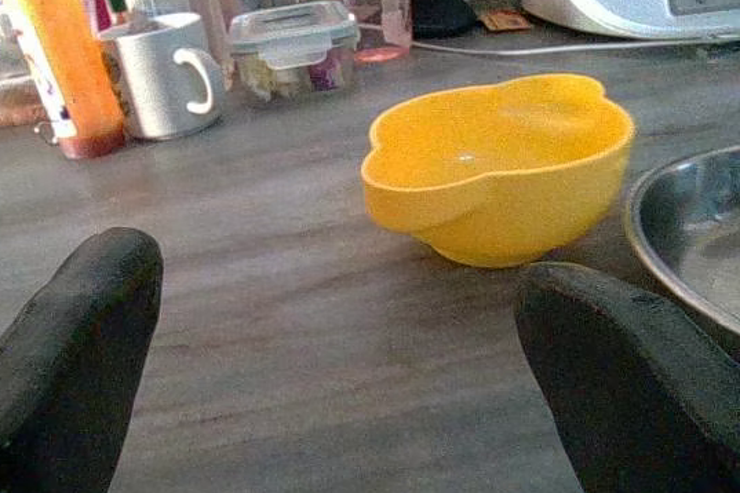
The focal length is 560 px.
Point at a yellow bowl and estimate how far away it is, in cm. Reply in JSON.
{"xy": [447, 146], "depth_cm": 28.2}
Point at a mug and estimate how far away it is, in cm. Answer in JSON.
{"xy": [166, 77], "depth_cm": 43.3}
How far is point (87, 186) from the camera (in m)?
0.400
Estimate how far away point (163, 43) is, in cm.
42.4
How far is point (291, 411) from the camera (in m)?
0.193
